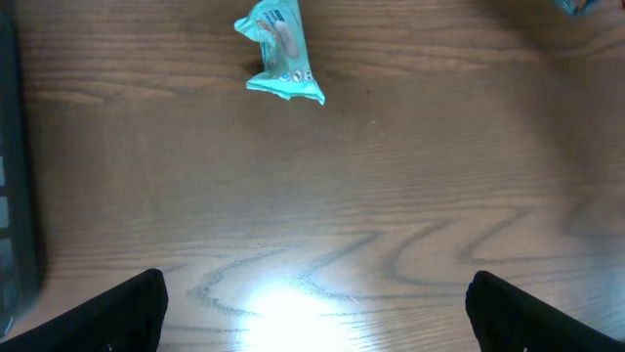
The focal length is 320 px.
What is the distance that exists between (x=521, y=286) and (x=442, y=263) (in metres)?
0.107

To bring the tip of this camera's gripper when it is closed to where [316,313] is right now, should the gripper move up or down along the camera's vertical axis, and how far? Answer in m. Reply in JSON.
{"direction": "down", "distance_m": 0.117}

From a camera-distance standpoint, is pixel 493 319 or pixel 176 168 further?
pixel 176 168

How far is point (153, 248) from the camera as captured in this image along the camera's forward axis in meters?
0.331

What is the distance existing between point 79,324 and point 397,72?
1.227 feet

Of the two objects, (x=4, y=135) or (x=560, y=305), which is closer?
(x=4, y=135)

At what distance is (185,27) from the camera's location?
34.4cm

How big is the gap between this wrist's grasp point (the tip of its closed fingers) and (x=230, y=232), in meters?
0.263

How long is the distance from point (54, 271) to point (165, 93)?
21.3 cm

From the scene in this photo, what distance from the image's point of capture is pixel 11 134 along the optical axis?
11.53 inches

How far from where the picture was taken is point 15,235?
27.8 centimetres

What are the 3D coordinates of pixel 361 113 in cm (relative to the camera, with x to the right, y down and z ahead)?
(5.4, -7.2, 36.6)

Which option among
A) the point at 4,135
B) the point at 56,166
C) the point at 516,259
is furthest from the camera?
the point at 516,259

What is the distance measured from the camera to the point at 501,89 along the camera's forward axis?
39.0 centimetres

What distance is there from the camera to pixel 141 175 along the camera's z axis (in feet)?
1.090

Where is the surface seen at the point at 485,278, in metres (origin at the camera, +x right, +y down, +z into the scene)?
(0.047, 0.028, 0.087)

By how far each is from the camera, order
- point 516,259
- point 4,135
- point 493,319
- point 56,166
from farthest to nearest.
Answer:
1. point 516,259
2. point 56,166
3. point 4,135
4. point 493,319

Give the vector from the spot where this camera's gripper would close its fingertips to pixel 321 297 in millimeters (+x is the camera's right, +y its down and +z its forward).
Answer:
(9, 100, 256)

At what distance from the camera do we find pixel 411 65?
0.376m

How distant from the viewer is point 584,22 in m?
0.409

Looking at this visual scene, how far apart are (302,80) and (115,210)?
23.5cm

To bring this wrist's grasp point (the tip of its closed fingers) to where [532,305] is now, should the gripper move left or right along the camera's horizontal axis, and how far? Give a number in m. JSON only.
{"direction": "right", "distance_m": 0.050}

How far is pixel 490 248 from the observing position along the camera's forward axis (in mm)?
379

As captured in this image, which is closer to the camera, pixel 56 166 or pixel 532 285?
pixel 56 166

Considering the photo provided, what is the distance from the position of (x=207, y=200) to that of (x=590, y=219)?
18.46 inches

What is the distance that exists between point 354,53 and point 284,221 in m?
0.208

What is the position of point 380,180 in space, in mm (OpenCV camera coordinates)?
(75, 4, 365)
